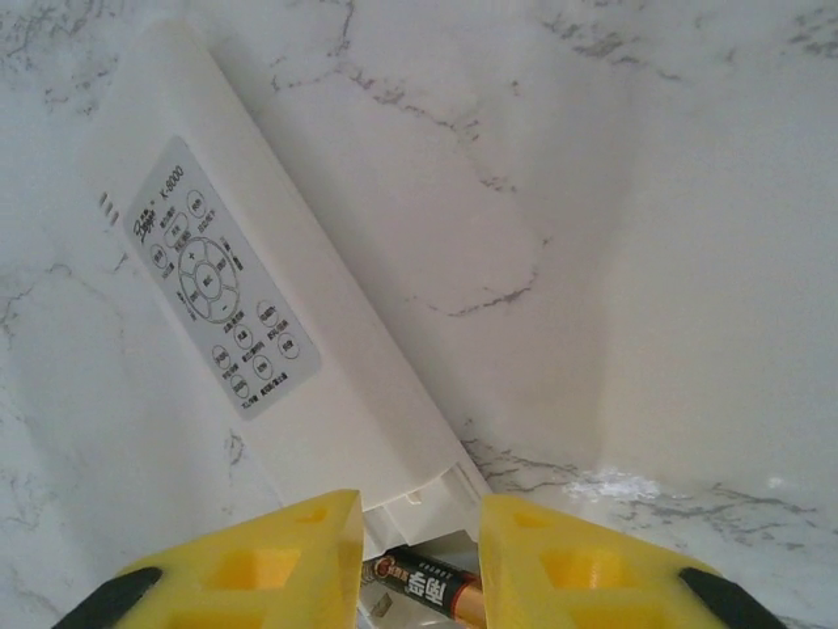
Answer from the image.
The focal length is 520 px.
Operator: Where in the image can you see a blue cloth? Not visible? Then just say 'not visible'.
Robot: not visible
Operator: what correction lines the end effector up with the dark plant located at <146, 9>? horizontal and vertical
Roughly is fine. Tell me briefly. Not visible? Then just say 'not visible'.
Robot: not visible
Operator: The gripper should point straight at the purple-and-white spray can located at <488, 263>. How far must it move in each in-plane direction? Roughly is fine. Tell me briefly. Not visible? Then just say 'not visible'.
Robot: not visible
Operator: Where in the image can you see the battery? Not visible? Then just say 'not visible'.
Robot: <426, 583>
